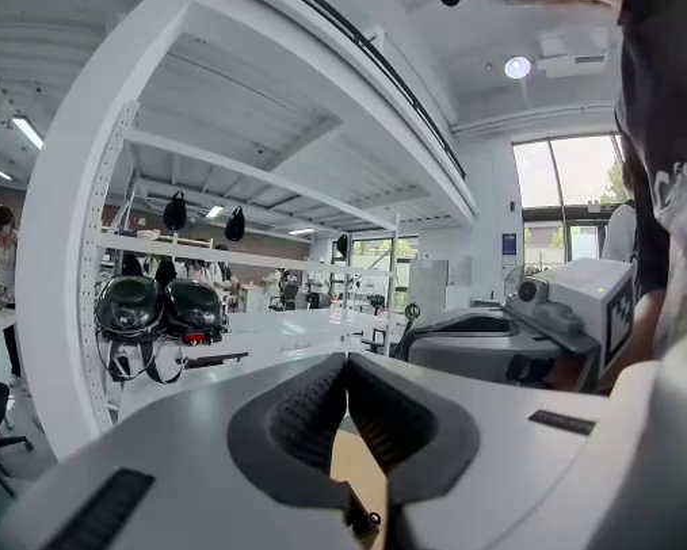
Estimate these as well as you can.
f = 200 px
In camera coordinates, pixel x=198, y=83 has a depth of forty-three inches.
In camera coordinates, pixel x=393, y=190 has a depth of one hundred twenty-eight inches.
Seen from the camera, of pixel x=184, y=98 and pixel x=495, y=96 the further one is pixel x=495, y=96.
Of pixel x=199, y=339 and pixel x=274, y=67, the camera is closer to pixel x=199, y=339.
